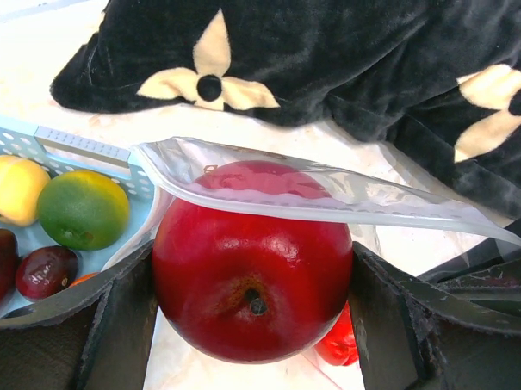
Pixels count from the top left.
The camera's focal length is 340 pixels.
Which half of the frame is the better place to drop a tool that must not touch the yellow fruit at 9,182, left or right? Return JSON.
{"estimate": "right"}
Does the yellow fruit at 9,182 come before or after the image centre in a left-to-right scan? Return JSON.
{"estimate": "before"}
